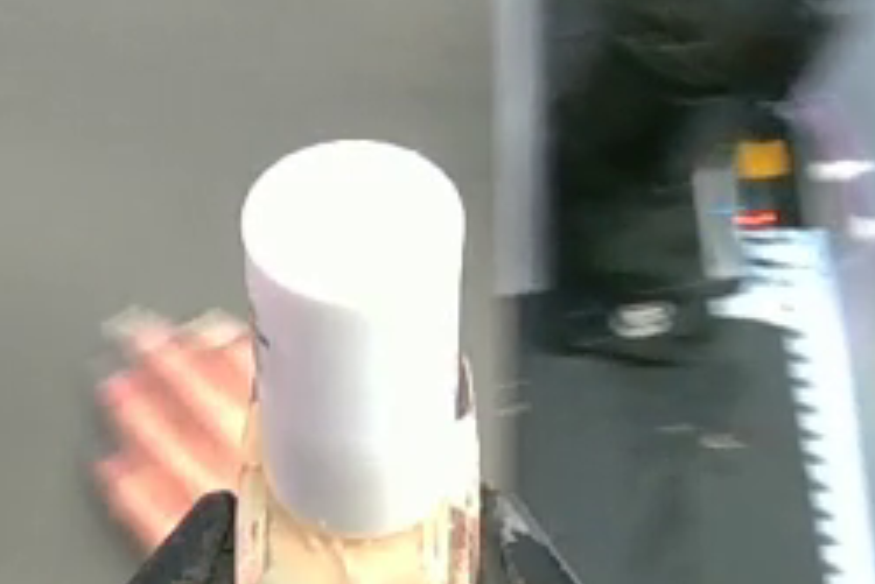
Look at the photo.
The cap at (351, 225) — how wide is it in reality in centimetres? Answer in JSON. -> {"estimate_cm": 1.5}
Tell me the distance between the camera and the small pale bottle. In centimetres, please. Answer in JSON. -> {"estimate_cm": 10.7}
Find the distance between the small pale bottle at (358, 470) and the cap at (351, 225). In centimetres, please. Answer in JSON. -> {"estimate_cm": 2.2}
